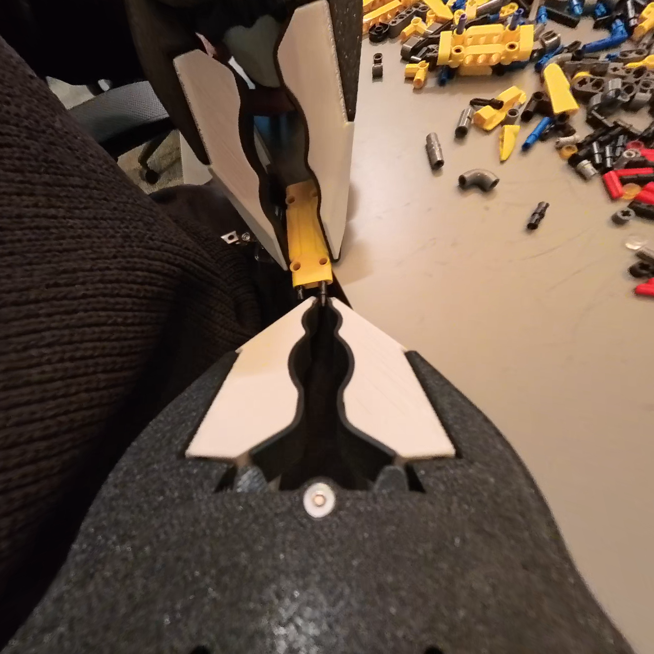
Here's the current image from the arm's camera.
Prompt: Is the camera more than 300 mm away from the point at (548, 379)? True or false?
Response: False

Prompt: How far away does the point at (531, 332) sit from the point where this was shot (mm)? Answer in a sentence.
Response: The point at (531, 332) lies at roughly 134 mm from the camera.

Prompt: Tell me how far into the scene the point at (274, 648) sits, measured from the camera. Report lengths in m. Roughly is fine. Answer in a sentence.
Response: The z-distance from the camera to the point at (274, 648) is 0.04 m.

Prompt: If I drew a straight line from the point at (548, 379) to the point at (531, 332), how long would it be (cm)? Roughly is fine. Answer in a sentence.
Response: As the crow flies, the point at (548, 379) to the point at (531, 332) is 2 cm.

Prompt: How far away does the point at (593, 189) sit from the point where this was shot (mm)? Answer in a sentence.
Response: In this image, the depth of the point at (593, 189) is roughly 152 mm.

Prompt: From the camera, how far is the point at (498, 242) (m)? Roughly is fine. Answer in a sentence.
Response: In this image, the depth of the point at (498, 242) is roughly 0.15 m.

